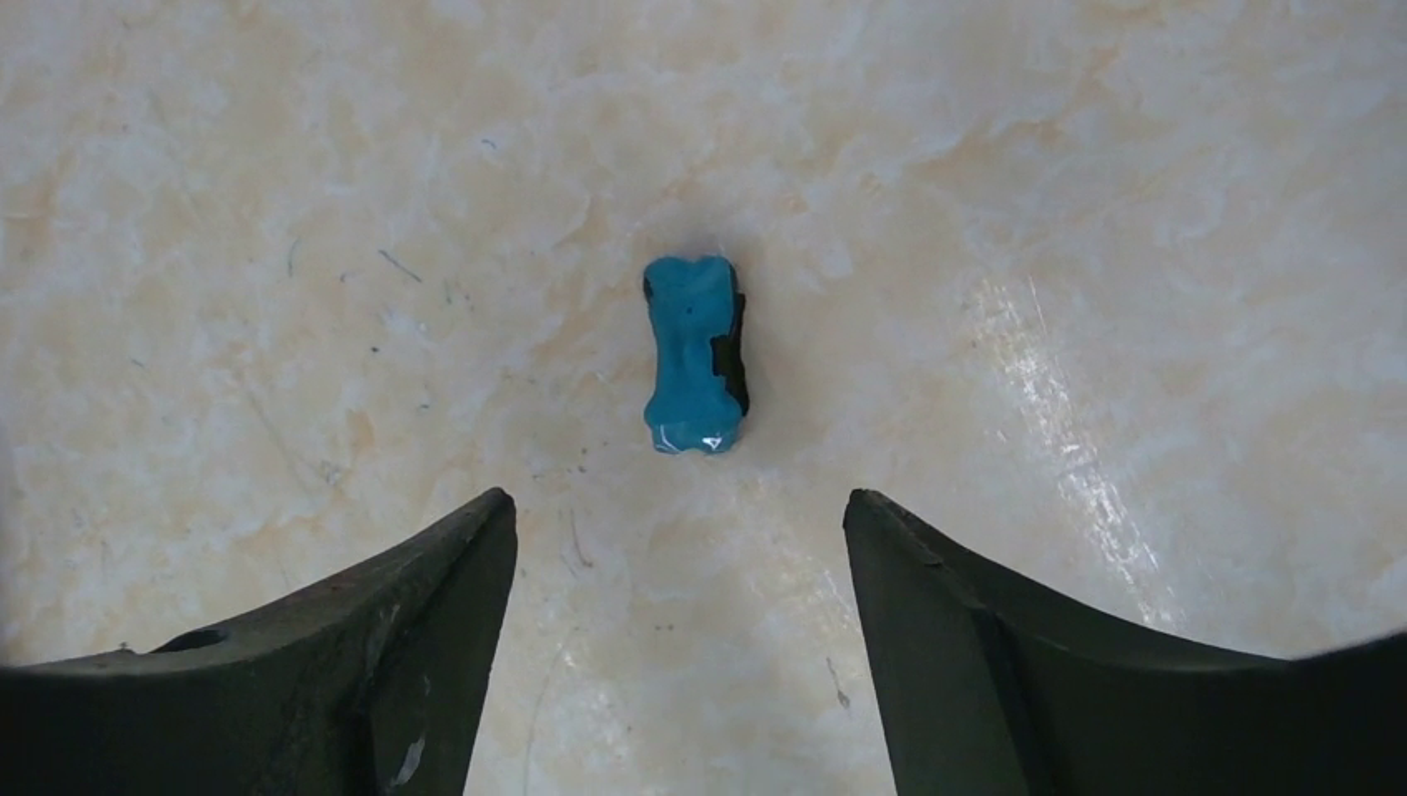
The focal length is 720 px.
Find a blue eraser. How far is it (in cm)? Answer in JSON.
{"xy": [696, 407], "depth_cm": 26.6}
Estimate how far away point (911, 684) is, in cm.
10.6
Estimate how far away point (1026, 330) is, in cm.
26.3
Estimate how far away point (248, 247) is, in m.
0.328
